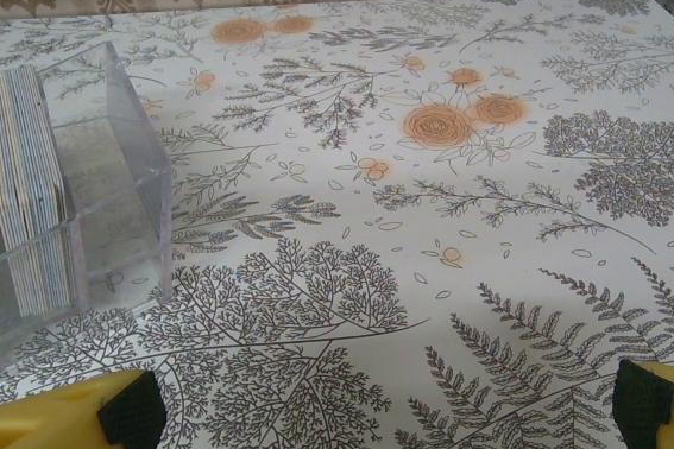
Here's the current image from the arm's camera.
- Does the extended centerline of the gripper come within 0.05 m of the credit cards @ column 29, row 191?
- No.
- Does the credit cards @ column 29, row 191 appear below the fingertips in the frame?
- No.
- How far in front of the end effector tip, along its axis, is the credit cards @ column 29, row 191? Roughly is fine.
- Around 6 cm.
